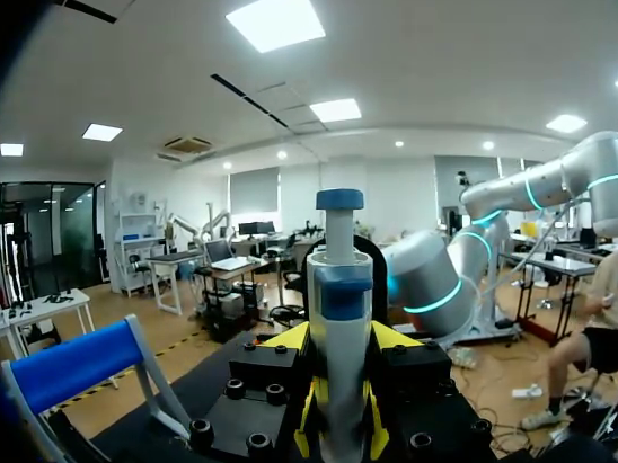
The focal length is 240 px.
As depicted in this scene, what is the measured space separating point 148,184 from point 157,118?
84.21 inches

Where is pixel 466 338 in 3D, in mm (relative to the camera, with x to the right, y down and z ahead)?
(1328, 937, 1587)

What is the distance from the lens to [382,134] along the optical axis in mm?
3583

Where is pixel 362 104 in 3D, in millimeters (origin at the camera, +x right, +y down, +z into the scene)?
(647, -1649, 2719)

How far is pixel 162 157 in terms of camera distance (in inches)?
151.12

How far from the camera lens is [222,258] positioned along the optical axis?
92.71 inches

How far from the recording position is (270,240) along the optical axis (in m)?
5.432

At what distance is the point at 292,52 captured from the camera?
165.9 cm

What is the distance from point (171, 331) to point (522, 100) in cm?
500.2

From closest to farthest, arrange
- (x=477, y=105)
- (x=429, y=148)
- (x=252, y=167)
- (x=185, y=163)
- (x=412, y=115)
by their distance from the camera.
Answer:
(x=477, y=105) → (x=412, y=115) → (x=429, y=148) → (x=185, y=163) → (x=252, y=167)

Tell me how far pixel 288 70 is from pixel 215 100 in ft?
3.272

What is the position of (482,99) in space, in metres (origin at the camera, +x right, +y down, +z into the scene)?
(2.066, -1.669, 2.040)

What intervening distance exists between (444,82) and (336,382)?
2.849m

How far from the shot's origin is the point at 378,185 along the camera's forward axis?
4972 millimetres

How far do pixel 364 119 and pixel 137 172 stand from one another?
172.89 inches

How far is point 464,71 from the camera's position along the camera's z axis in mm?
1601

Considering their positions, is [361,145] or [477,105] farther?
[361,145]

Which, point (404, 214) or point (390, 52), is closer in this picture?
point (390, 52)

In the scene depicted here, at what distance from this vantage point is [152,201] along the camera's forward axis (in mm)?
4212

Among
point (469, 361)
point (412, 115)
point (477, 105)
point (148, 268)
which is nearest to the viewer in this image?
point (469, 361)

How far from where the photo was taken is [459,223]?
426.9 cm

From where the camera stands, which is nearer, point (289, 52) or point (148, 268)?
point (289, 52)

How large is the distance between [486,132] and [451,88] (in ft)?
4.853
